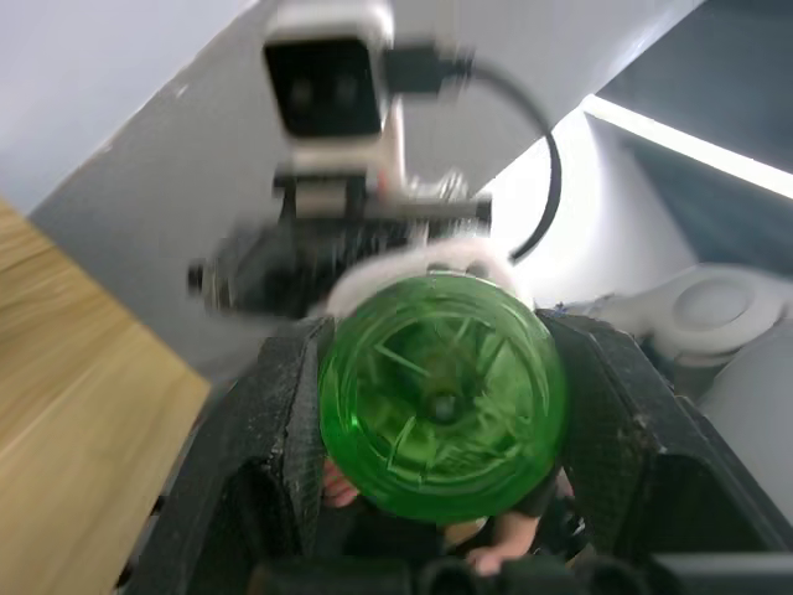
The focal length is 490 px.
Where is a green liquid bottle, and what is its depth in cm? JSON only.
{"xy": [444, 399], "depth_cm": 8.5}
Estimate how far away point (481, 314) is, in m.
0.083
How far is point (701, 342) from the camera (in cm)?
27.4
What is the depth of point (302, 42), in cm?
15.9
